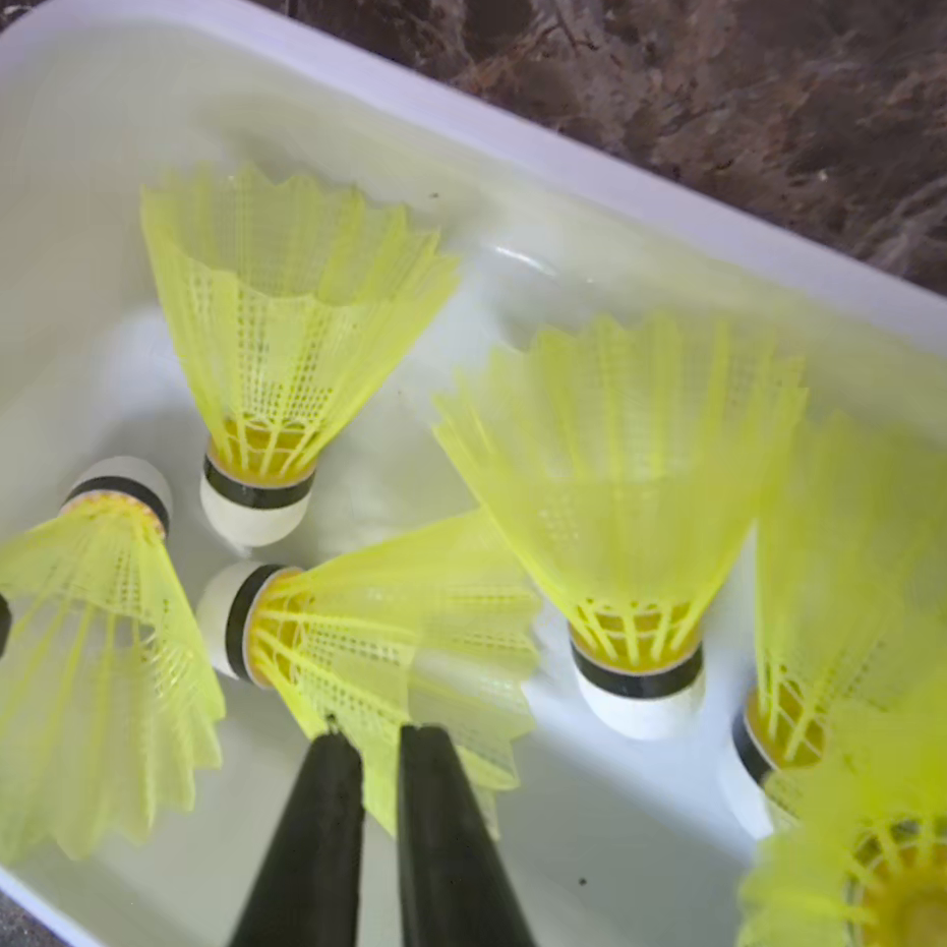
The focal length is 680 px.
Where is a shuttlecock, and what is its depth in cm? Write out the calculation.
Location: (338, 300)
Endpoints: (183, 369), (434, 315)
Size in the image = √((434 - 183)² + (369 - 315)²) = 257 px
True size ≈ 5.3 cm
Distance = focal length × true size / size in the image = 680 × 5.3 / 257 = 14.0 cm
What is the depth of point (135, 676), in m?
0.140
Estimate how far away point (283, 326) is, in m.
0.136
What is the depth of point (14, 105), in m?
0.127
